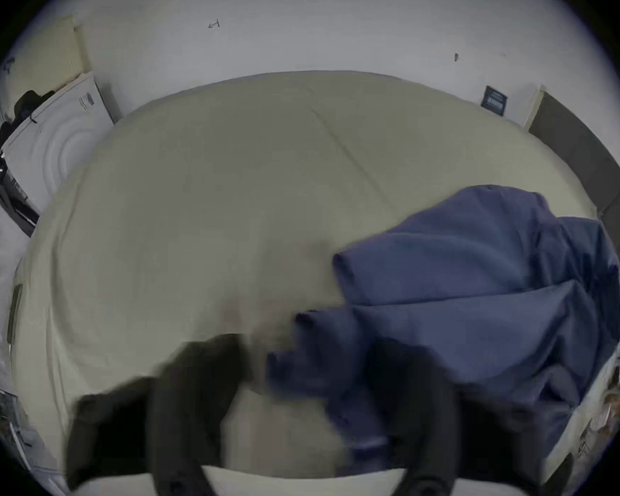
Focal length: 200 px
**For this photo, is the point at (154, 245) or the point at (280, 94) closer to the camera?**
the point at (154, 245)

**Find the distance between the point at (352, 145) and the camera. (in inches)**
7.9 inches

**Using depth, how far is the point at (350, 196) from the point at (352, 145)? (in inches)**
3.4 inches

**depth from camera for the point at (270, 178)
(in inches)**
6.7 inches

**Distance from the point at (154, 245) to the point at (280, 94)? (in inches)**
14.8 inches

**How far away from the viewer does the point at (350, 196) sit? (in inches)**
6.2 inches

